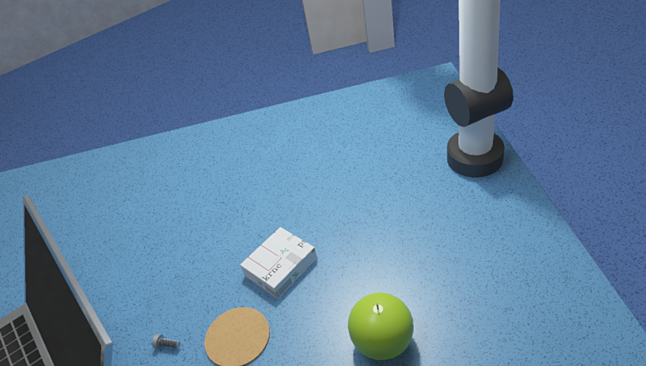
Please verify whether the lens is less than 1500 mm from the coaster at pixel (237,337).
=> Yes.
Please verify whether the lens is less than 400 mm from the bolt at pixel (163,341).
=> No.
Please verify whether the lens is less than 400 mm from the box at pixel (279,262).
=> No.
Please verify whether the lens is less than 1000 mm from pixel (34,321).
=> Yes.
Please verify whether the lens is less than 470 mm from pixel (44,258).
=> No.
